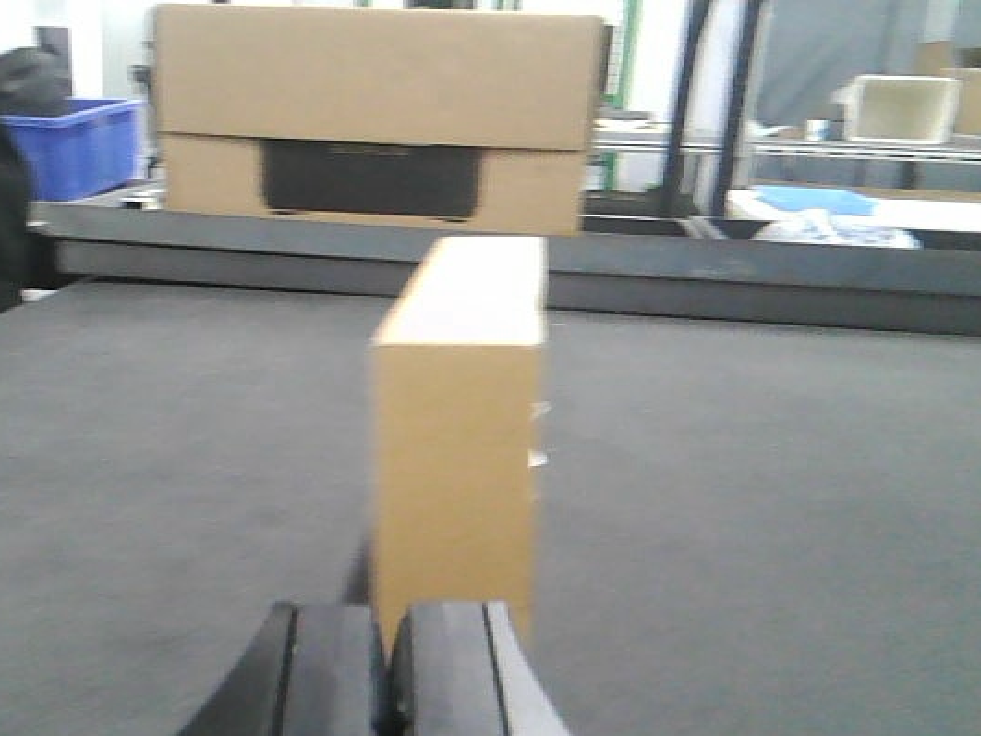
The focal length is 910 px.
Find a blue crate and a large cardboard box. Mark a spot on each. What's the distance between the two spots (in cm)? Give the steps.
Blue crate: pixel (80, 152), depth: about 176.4 cm
Large cardboard box: pixel (359, 115), depth: about 92.0 cm
Offset in the image plane: about 57.7 cm
Depth offset = 176.4 - 92.0 = 84.4 cm
Distance = sqrt(offset in the image plane^2 + depth offset^2) = sqrt(57.7^2 + 84.4^2) = 102.2 cm
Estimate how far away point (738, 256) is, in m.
0.896
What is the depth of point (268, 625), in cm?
11.0
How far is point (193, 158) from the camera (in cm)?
95.4
